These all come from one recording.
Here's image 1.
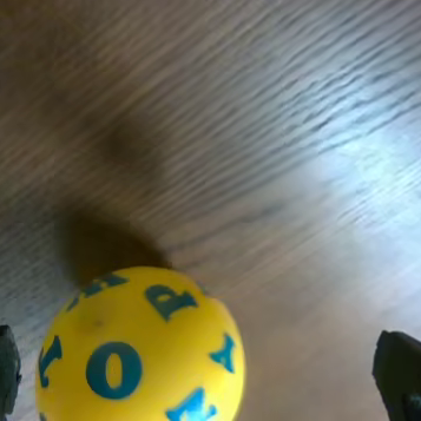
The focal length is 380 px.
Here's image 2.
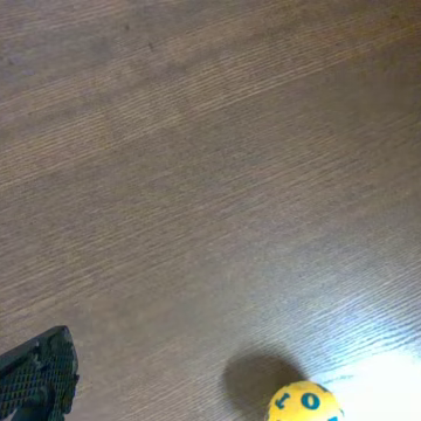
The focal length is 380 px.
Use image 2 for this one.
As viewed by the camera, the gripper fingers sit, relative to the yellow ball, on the left.
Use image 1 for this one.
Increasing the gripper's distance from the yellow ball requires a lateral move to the right.
